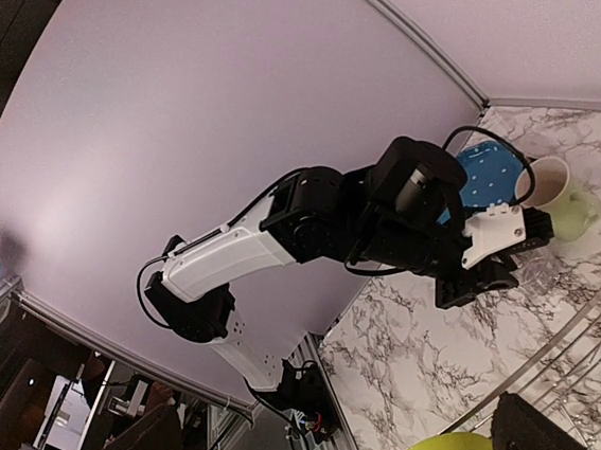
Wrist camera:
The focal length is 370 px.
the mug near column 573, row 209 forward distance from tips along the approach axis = 29.6 cm
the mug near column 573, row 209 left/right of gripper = right
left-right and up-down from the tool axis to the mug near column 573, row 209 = 29.6 cm to the right; 4.4 cm down
